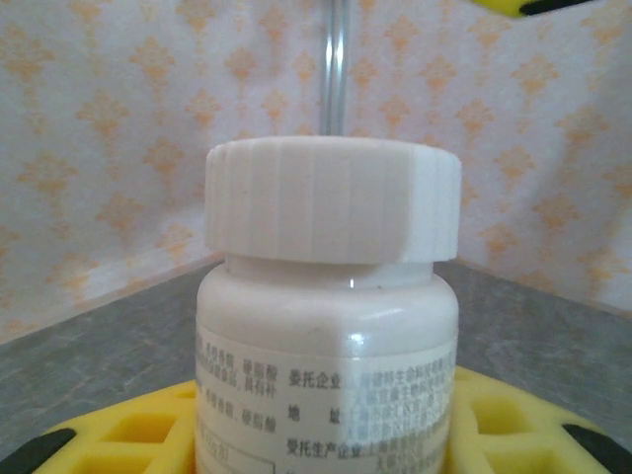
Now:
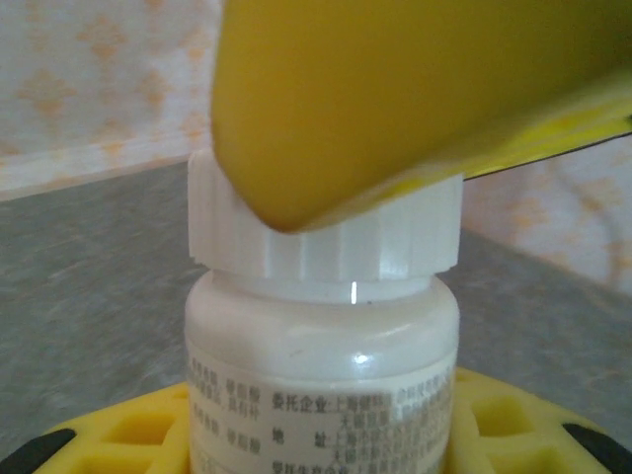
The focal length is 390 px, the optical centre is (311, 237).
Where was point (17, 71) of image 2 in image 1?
[97, 198]
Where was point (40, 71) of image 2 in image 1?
[115, 194]
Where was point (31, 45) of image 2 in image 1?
[107, 175]
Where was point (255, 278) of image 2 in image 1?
moved
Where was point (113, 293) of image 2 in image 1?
hidden
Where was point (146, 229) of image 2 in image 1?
hidden
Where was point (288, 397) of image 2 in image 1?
moved
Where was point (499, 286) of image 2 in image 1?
[583, 354]
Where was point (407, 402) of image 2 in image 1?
moved
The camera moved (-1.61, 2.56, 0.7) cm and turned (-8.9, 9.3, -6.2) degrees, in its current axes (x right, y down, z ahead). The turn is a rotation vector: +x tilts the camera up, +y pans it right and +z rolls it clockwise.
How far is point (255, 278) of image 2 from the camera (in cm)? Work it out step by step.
Match in image 1: it moved, so can't triangulate
Estimated depth ≈ 5.5 cm
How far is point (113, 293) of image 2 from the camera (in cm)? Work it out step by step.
Match in image 1: hidden, so can't triangulate
Estimated depth ≈ 33.1 cm
